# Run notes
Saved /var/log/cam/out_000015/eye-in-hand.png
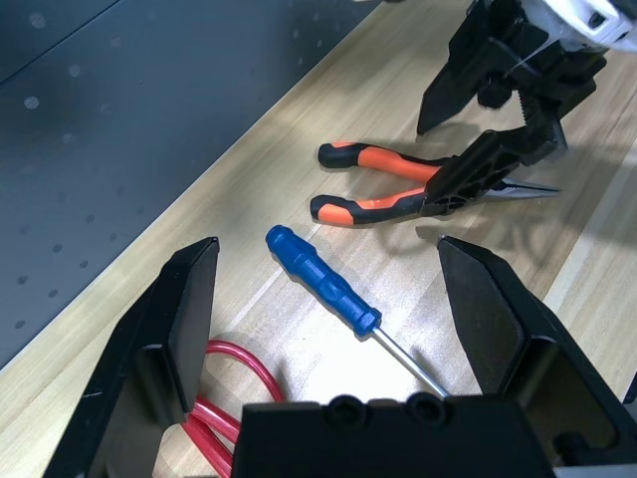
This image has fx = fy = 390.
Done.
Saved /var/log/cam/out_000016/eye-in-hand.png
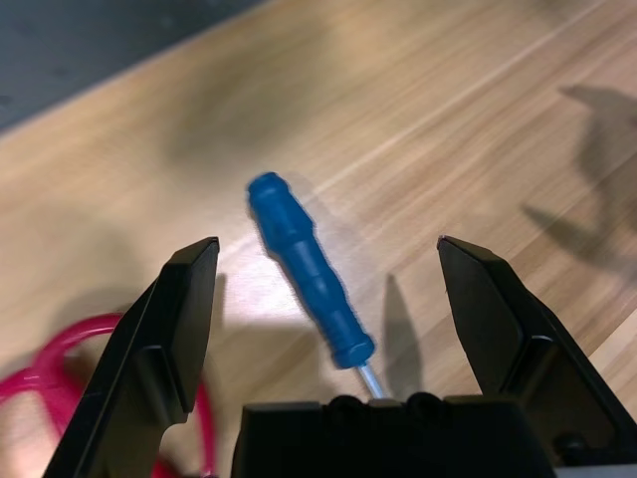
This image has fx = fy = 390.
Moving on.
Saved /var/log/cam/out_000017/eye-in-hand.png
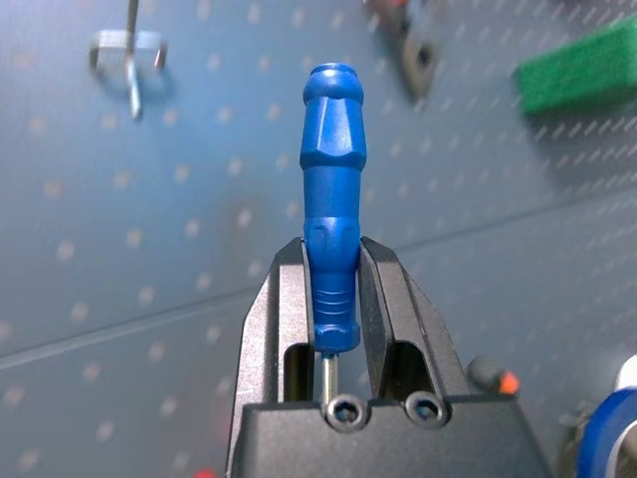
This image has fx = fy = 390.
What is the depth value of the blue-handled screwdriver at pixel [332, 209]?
17.2 centimetres
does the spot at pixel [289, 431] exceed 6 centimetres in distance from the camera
yes
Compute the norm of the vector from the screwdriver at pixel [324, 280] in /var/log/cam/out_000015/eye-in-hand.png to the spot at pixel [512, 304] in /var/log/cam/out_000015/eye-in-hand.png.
14.8 centimetres
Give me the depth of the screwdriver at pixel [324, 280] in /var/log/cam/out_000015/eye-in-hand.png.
22.9 centimetres
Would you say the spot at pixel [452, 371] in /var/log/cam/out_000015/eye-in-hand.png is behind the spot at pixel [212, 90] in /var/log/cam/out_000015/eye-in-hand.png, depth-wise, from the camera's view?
no
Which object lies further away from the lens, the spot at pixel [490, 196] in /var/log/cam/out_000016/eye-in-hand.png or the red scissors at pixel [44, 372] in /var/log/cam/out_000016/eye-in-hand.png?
the spot at pixel [490, 196] in /var/log/cam/out_000016/eye-in-hand.png
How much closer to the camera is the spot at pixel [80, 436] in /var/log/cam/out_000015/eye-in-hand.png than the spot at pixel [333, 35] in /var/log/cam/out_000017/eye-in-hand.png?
16.0 centimetres
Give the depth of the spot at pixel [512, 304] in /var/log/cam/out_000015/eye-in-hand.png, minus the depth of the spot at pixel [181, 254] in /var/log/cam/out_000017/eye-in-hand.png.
-9.6 centimetres
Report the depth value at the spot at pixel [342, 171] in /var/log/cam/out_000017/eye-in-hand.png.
17.2 centimetres
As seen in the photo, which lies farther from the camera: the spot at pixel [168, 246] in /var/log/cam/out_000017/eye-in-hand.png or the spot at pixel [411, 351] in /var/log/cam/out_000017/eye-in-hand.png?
the spot at pixel [168, 246] in /var/log/cam/out_000017/eye-in-hand.png
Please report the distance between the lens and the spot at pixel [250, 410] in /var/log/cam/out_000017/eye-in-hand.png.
8.9 centimetres
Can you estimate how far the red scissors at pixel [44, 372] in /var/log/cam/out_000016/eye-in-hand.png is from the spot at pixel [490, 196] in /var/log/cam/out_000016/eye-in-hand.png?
19.9 centimetres
